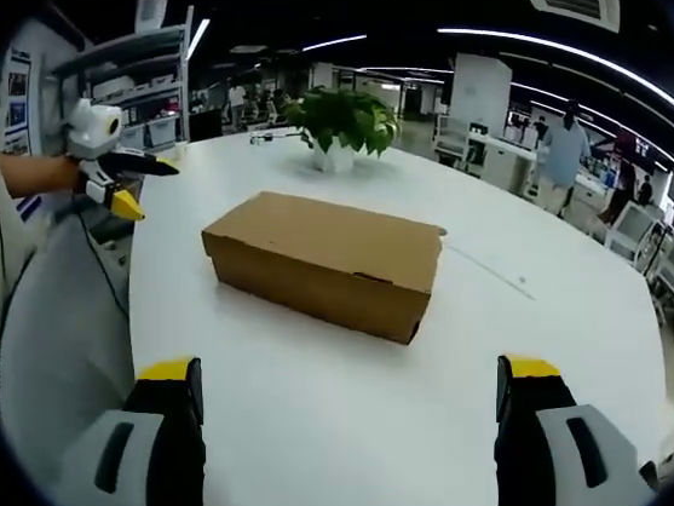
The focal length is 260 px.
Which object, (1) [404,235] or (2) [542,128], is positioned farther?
(2) [542,128]

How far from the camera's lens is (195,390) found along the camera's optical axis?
8.3 centimetres

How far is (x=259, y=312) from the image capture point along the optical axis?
0.326 meters

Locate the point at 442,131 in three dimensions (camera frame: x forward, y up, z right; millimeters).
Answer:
(2943, 1637, 1401)

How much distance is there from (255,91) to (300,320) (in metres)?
6.989

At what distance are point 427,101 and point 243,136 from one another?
5.328m

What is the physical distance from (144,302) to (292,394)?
0.912ft

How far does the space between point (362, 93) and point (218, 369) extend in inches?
31.08

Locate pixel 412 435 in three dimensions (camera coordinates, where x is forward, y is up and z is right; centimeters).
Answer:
(19.6, -18.0, 7.1)

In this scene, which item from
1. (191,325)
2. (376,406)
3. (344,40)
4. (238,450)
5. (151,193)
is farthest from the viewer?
(344,40)

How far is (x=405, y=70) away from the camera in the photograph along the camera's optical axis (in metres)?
4.853

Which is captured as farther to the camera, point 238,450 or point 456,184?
point 456,184

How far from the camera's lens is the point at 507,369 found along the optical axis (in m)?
0.081

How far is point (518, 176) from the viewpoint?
2493 mm

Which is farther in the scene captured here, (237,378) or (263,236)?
(263,236)

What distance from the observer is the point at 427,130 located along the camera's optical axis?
16.168 feet

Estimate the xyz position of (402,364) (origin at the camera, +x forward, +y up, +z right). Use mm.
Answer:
(268, -130, 74)

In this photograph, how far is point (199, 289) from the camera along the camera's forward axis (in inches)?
13.86

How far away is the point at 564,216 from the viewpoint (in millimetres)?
1830

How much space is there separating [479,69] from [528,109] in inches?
64.27

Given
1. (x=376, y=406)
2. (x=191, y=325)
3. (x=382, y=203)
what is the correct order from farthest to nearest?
(x=382, y=203)
(x=191, y=325)
(x=376, y=406)

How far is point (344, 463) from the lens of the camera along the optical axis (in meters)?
0.175

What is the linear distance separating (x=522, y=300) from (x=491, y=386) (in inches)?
7.65
